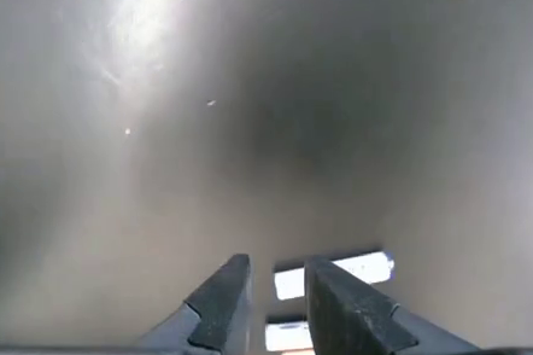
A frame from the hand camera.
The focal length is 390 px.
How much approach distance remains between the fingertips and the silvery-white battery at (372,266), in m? The silvery-white battery at (372,266) is 0.032 meters ahead.
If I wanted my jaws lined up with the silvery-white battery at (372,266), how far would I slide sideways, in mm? Just about 39 millimeters right.
